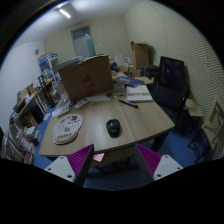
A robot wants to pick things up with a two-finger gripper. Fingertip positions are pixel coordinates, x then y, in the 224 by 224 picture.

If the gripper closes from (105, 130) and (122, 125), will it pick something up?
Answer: Yes

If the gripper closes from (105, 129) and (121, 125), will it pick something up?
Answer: Yes

